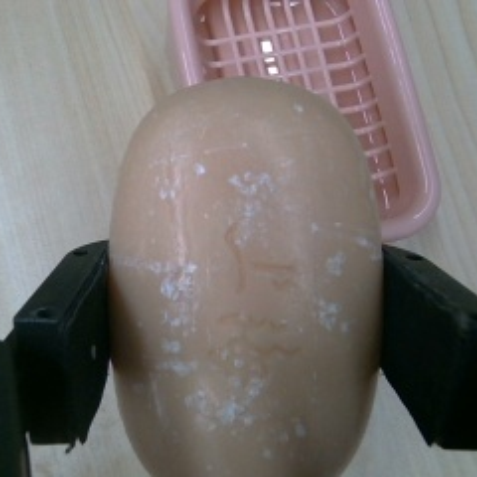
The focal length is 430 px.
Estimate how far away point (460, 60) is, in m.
0.200
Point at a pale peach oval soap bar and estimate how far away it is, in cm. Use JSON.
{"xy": [243, 287], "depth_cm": 6.9}
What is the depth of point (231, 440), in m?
0.069
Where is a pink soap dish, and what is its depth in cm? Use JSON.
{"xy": [322, 44], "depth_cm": 17.5}
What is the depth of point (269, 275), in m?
0.069
